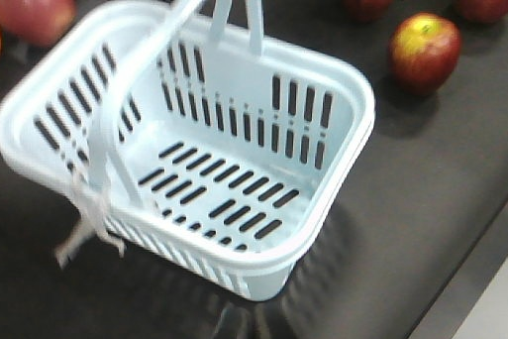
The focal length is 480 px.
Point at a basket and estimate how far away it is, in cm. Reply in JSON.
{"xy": [271, 269], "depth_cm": 32.6}
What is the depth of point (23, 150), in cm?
39.6
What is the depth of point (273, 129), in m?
0.48
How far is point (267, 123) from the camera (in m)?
0.47
